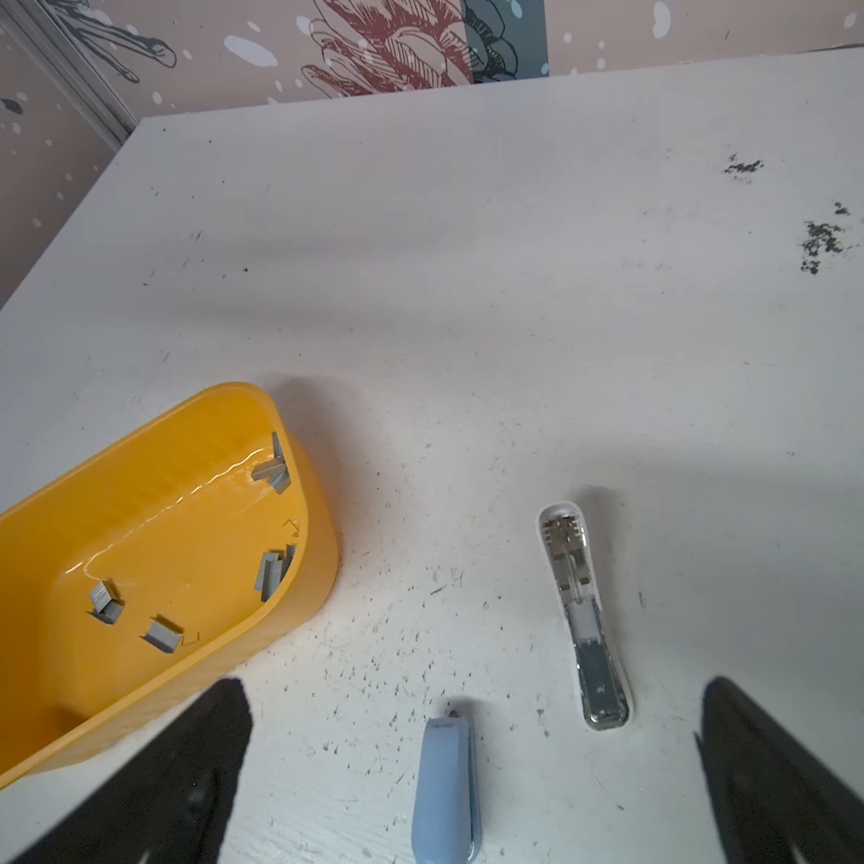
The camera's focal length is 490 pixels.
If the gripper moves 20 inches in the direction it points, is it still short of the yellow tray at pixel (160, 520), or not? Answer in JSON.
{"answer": false}
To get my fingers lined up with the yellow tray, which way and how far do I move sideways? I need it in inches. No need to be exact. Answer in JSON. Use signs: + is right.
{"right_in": -9}
